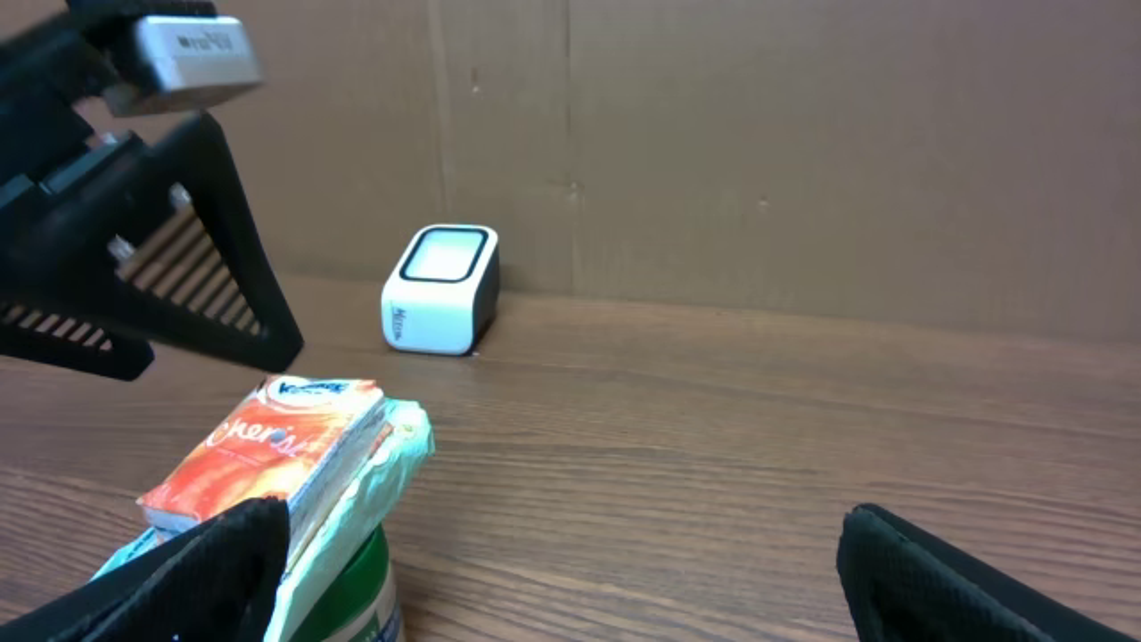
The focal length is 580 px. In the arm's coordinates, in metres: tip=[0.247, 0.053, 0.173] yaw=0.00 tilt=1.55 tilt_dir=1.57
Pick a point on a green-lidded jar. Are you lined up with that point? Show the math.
Green-lidded jar: pixel (353, 616)
Where the gripper would land if lowered straight down: below the image
Gap right in the image ≈ -0.081 m
Gap up in the image ≈ 0.072 m
Image right, in the arm's axes = (cos(yaw), sin(yaw)) = (cos(0.00), sin(0.00)) = (1.000, 0.000)
Image up, in the arm's axes = (-sin(yaw), cos(yaw)) = (0.000, 1.000)
Move = gap right × image right + gap up × image up = -0.081 × (1.000, 0.000) + 0.072 × (0.000, 1.000) = (-0.081, 0.072) m
New position = tip + move = (0.247, 0.053) + (-0.081, 0.072) = (0.166, 0.125) m
Distance to move = √((-0.081)² + 0.072²) = 0.108 m
Lined up (within 0.02 m)? 0.108 ≥ 0.02, so no
